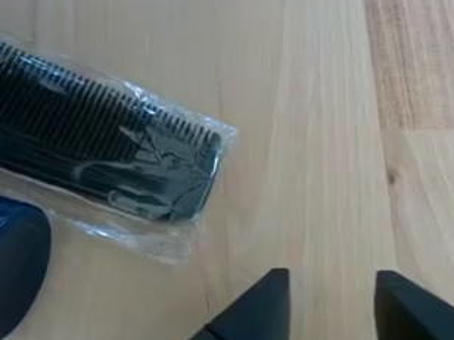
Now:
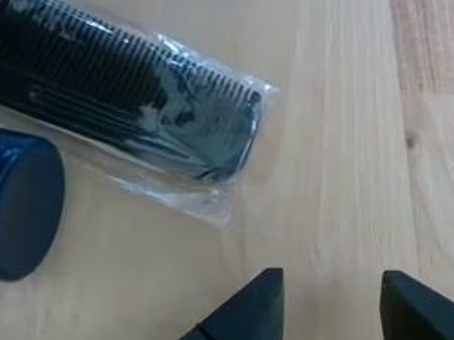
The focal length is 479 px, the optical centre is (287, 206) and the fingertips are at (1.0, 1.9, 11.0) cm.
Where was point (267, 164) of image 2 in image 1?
[246, 204]
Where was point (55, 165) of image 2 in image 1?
[43, 230]
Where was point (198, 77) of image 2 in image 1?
[158, 121]
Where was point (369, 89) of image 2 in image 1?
[349, 127]
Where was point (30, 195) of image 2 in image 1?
[13, 259]
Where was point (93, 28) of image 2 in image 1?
[61, 79]
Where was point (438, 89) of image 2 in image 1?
[417, 125]
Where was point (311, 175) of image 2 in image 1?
[293, 213]
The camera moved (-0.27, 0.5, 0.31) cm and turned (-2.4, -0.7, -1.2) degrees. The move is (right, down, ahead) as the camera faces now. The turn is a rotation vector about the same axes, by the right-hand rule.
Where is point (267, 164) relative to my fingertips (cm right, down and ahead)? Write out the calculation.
Same point in image 1: (246, 204)
Lens distortion: small
Without the rotation = (246, 204) rotated by (2.4, 0.7, 1.2) degrees = (252, 183)
Disparity in y = 183 − 164 = 19 px
Pixels from centre = 183 − 206 = -23 px
Depth = (focal length × move down − pixels from centre × move ahead) / disparity = (479 × 0.5 − (-23) × 0.31) / 19 = (239.5 − (-7.13)) / 19 = 246.63 / 19 = 13.0 cm
Right of the camera = (x − centre x) × depth / focal length = (267 − 287) × 13.0 / 479 = -0.5 cm
Down from the camera = (y − centre y) × depth / focal length = (164 − 206) × 13.0 / 479 = -1.1 cm
From the fingertips = (right, down, depth) − fingertips = (-0.5, -1.1, 13.0) − (1.0, 1.9, 11.0) = (-1.5, -3.0, 2.0) cm
Is that point where the fingertips would close? no
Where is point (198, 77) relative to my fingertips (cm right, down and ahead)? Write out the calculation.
Same point in image 1: (158, 121)
Lens distortion: too large to triangulate
Depth by eye ≈ 12.0 cm
Right of the camera = (x − centre x) × depth / focal length = (198 − 287) × 12.0 / 479 = -2.2 cm
Down from the camera = (y − centre y) × depth / focal length = (77 − 206) × 12.0 / 479 = -3.2 cm
From the fingertips = (right, down, depth) − fingertips = (-2.2, -3.2, 12.0) − (1.0, 1.9, 11.0) = (-3.2, -5.1, 1.0) cm
Is that point where the fingertips would close? no
